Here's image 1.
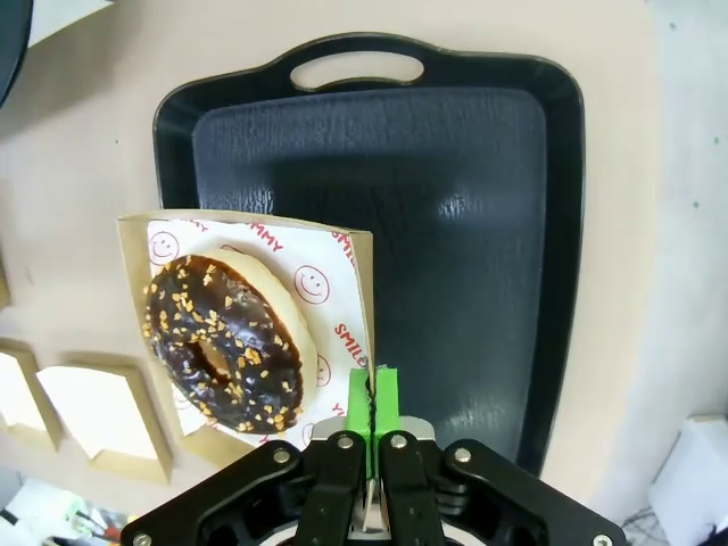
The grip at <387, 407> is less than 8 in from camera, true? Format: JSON {"answer": true}
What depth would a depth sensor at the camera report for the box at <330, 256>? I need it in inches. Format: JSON {"answer_in": 6}
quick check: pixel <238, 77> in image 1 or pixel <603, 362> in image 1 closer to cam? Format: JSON {"answer": "pixel <238, 77> in image 1"}
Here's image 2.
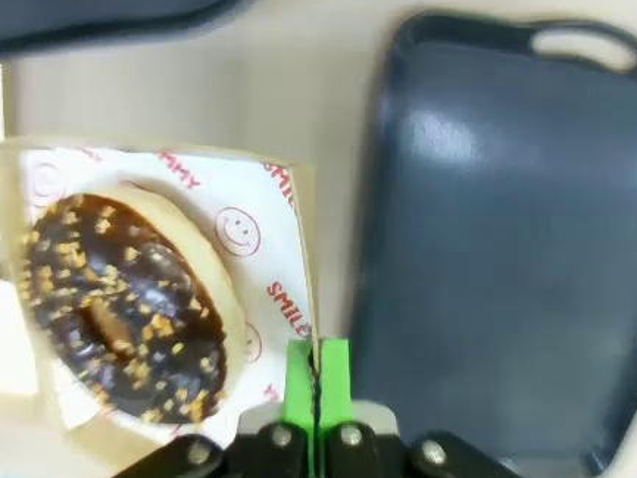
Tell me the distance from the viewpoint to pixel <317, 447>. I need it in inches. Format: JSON {"answer_in": 5}
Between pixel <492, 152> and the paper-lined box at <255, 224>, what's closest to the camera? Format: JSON {"answer": "paper-lined box at <255, 224>"}
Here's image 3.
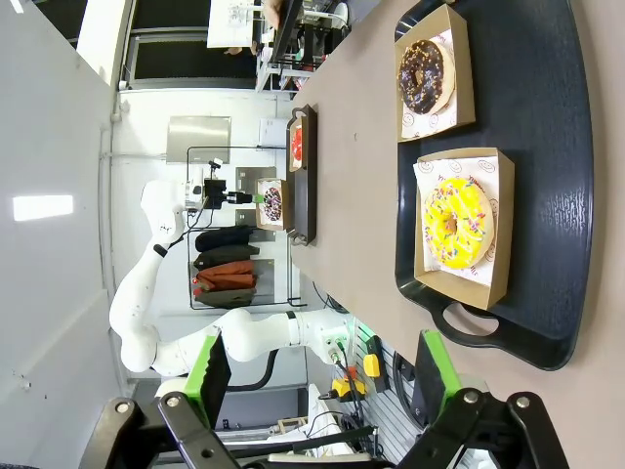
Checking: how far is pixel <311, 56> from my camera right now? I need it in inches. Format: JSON {"answer_in": 123}
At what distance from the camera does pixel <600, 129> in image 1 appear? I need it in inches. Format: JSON {"answer_in": 10}
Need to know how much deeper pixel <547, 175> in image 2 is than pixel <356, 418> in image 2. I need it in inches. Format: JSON {"answer_in": 10}
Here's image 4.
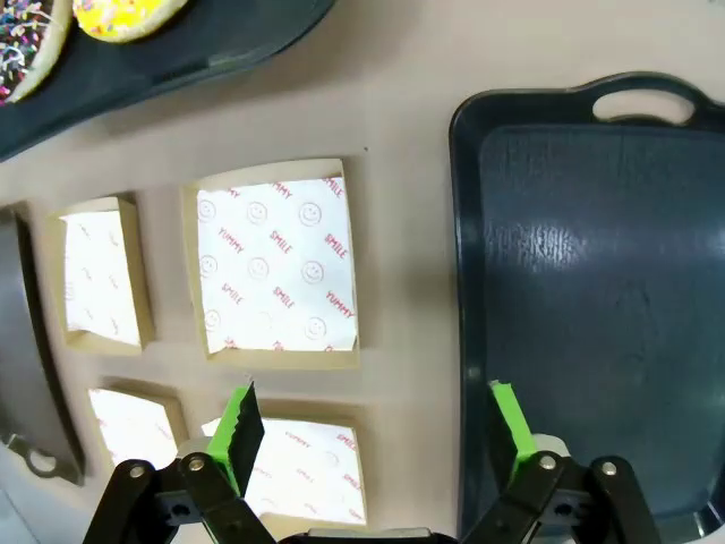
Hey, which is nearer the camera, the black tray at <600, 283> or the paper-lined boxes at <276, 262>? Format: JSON {"answer": "black tray"}
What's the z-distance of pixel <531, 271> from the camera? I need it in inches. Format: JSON {"answer_in": 11}
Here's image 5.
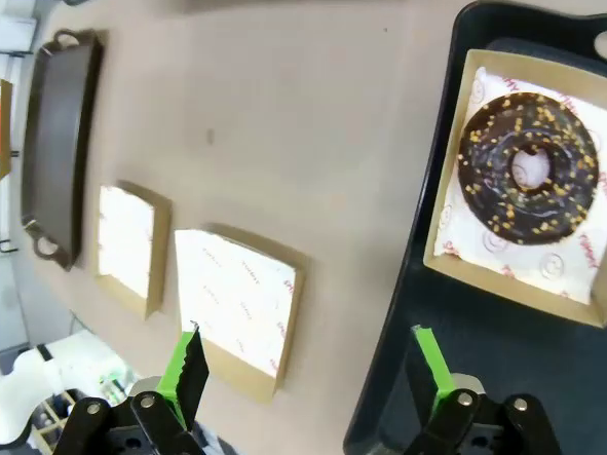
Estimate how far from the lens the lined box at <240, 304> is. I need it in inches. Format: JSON {"answer_in": 14}
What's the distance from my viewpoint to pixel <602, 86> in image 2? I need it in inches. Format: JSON {"answer_in": 13}
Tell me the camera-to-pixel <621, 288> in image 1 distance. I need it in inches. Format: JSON {"answer_in": 11}
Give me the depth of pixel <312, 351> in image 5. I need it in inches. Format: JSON {"answer_in": 13}
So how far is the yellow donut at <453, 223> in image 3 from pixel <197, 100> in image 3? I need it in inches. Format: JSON {"answer_in": 187}
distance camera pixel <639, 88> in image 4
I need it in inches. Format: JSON {"answer_in": 8}
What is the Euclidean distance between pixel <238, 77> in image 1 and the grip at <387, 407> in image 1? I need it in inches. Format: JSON {"answer_in": 9}
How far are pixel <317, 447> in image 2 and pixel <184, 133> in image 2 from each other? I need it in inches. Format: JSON {"answer_in": 12}
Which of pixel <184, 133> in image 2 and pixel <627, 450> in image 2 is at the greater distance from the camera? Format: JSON {"answer": "pixel <627, 450> in image 2"}
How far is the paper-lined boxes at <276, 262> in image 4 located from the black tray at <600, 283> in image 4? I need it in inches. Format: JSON {"answer_in": 10}
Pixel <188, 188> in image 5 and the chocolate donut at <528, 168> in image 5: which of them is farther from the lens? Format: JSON {"answer": "pixel <188, 188> in image 5"}
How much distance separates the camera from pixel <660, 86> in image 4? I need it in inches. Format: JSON {"answer_in": 8}
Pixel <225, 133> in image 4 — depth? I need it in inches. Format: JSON {"answer_in": 12}
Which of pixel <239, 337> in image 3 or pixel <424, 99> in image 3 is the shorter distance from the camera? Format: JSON {"answer": "pixel <424, 99> in image 3"}
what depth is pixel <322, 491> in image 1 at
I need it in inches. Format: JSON {"answer_in": 4}
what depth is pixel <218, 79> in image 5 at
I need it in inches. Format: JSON {"answer_in": 14}
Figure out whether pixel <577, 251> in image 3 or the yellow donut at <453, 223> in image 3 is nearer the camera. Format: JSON {"answer": "pixel <577, 251> in image 3"}
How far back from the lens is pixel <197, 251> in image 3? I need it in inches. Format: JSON {"answer_in": 172}
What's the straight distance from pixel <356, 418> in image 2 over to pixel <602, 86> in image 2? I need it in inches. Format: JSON {"answer_in": 13}
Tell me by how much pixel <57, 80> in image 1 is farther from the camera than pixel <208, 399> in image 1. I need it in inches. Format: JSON {"answer_in": 3}
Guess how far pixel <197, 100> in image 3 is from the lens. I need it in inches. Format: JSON {"answer_in": 171}
